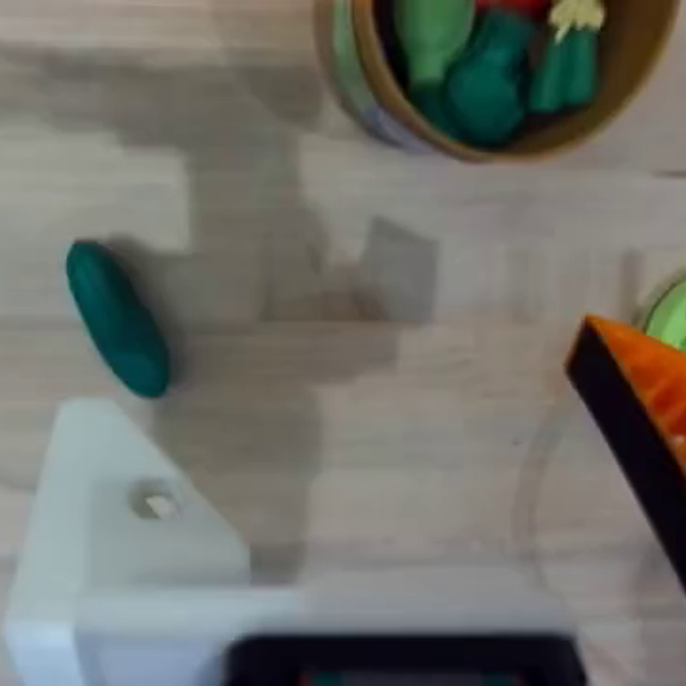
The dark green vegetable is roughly 0.03 meters across.
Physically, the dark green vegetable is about 0.09 meters in length.
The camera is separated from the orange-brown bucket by 0.33 meters.
